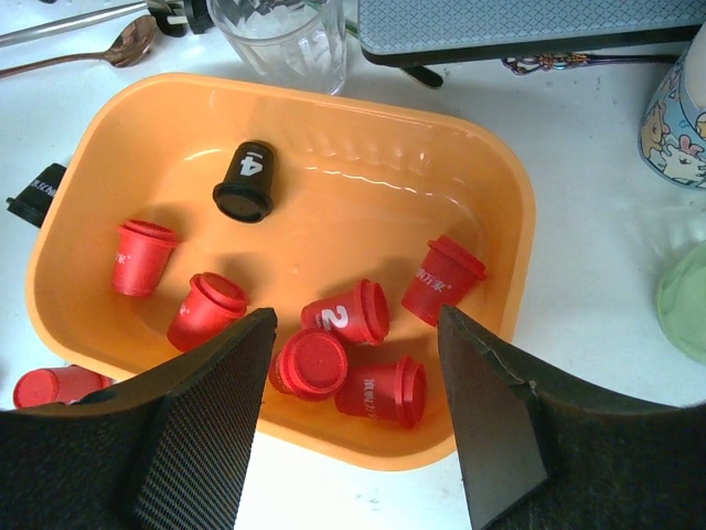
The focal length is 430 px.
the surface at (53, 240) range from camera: 23.6 cm
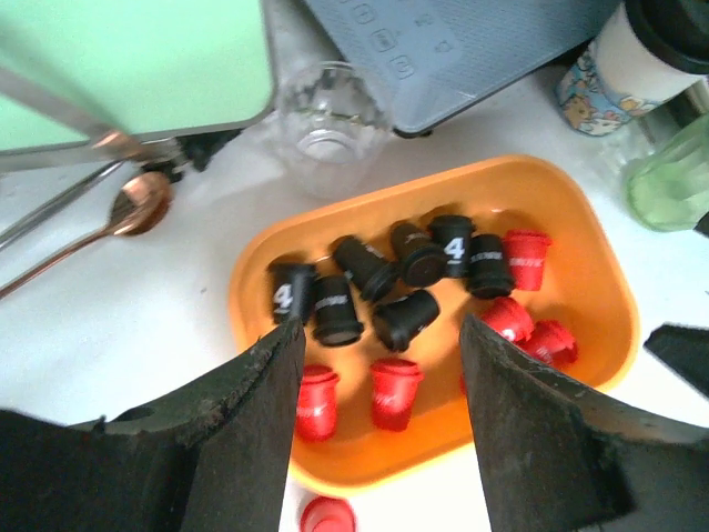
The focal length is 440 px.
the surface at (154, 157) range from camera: 30.2 cm
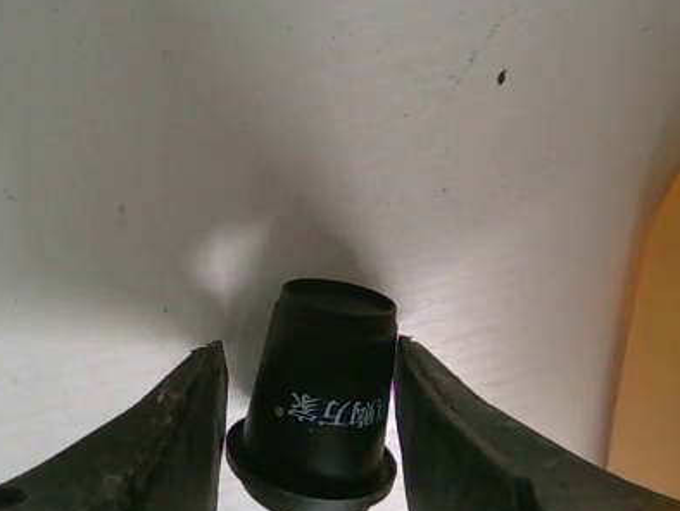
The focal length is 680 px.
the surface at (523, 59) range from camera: 13.1 cm
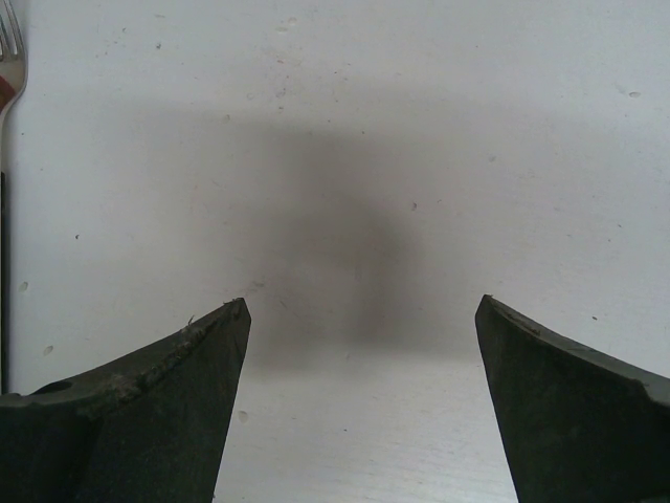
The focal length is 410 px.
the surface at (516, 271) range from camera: 19.1 cm
